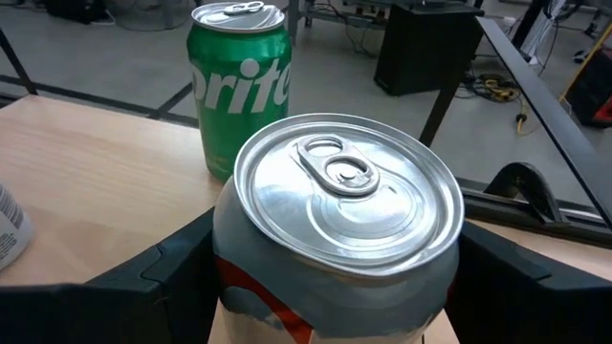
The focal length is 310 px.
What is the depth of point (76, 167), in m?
0.249
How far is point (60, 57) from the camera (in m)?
2.165
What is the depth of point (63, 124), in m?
0.289
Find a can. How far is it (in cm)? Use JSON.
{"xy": [338, 220], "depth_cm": 7.1}
